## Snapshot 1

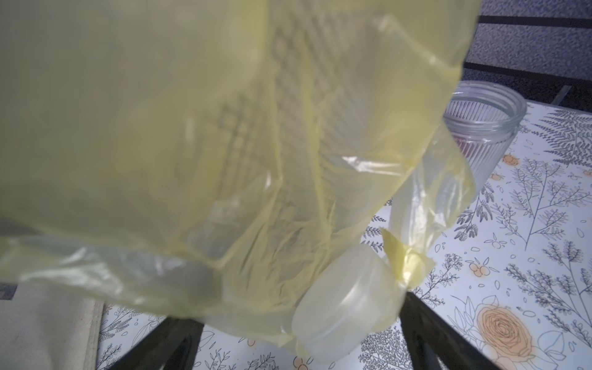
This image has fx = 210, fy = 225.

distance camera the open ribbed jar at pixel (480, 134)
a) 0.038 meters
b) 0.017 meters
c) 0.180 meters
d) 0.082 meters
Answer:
c
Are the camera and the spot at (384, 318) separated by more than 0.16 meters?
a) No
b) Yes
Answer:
a
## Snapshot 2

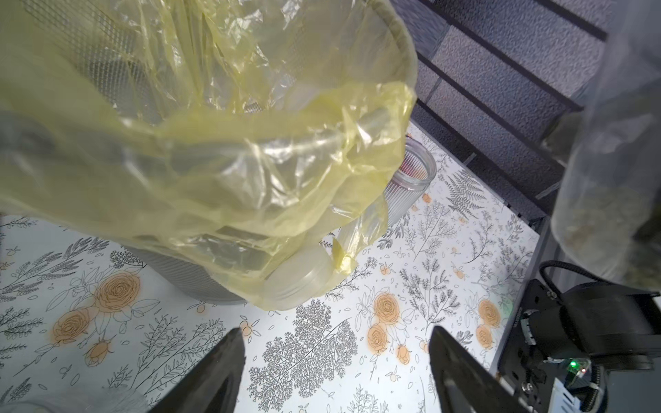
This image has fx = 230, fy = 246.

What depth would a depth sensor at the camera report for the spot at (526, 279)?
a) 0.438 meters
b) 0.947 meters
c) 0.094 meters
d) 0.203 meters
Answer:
a
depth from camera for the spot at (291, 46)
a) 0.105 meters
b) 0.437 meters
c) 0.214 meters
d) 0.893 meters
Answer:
c
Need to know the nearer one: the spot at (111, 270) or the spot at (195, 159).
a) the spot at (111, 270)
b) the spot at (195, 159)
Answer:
b
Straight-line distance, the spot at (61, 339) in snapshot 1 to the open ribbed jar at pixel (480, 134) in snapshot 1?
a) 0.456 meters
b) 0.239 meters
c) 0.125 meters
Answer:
a
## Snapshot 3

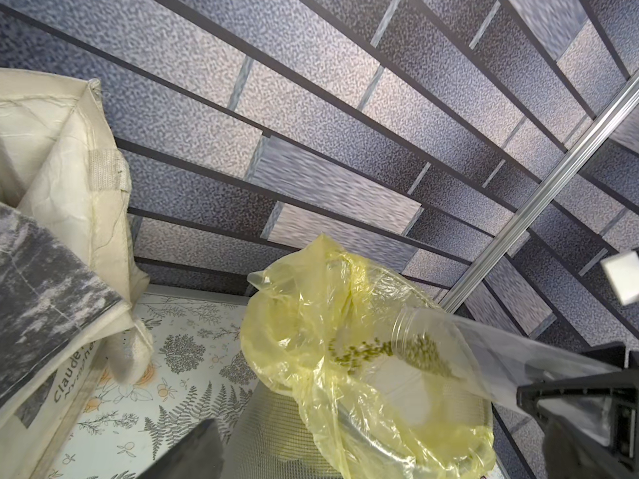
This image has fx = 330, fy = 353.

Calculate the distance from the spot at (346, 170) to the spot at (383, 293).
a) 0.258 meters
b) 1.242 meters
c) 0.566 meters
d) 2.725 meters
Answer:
a
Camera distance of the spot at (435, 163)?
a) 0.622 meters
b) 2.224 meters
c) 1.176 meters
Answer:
a
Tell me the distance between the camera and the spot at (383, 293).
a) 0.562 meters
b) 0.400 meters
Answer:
b
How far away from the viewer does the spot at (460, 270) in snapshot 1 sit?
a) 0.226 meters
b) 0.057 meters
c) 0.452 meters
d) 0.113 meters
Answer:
a
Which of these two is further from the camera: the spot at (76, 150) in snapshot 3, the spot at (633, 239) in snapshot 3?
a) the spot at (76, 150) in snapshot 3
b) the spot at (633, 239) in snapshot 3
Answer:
b
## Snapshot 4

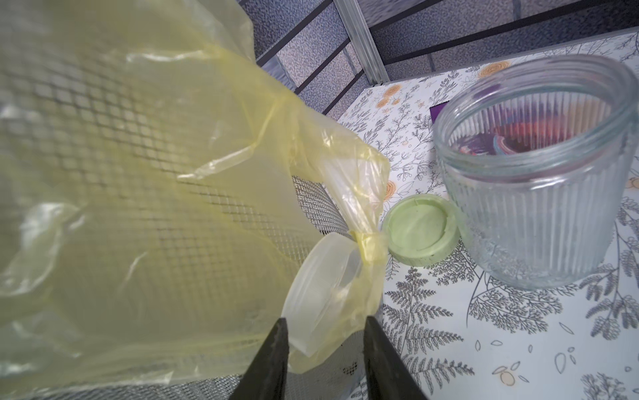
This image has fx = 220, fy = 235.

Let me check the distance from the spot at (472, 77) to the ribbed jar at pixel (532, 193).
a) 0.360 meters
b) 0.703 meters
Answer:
a
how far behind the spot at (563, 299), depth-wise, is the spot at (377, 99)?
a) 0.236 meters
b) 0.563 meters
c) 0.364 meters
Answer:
c
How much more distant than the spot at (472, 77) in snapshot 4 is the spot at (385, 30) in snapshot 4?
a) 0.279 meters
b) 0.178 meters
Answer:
b
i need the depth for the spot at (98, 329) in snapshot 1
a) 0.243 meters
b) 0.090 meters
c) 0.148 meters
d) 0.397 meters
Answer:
a
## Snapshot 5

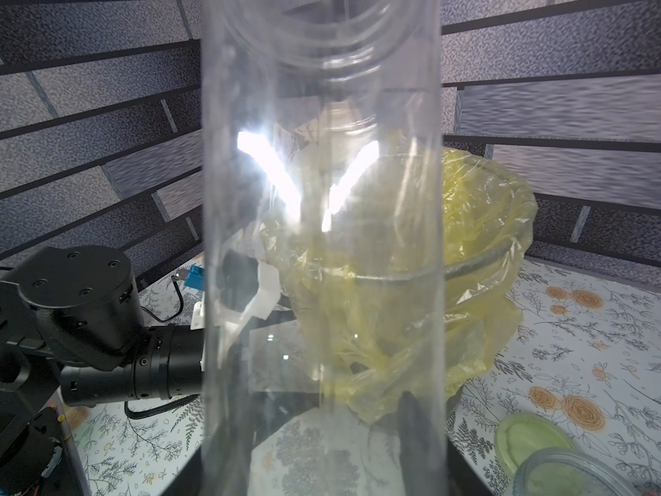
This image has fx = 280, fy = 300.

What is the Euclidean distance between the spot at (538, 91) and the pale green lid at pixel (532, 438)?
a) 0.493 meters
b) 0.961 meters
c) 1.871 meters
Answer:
a
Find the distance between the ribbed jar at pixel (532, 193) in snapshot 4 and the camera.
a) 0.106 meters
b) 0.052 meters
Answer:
a
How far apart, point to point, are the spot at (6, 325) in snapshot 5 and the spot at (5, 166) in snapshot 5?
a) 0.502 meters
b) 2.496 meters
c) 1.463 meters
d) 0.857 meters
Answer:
a
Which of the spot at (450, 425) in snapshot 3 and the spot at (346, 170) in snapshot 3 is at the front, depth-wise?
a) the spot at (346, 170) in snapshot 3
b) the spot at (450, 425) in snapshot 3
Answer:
b
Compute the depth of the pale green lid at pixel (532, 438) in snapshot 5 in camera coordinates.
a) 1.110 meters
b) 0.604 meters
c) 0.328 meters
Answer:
c
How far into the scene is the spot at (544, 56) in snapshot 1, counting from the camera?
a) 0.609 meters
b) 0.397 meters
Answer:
b
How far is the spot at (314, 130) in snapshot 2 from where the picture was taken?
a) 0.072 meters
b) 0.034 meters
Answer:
a
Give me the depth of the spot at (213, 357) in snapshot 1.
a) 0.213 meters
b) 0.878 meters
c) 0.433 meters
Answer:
a
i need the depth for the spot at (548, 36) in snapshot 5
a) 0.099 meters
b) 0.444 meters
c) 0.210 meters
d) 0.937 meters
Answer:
b
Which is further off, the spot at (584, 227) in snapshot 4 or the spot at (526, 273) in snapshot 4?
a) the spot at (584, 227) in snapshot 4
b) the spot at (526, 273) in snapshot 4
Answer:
b
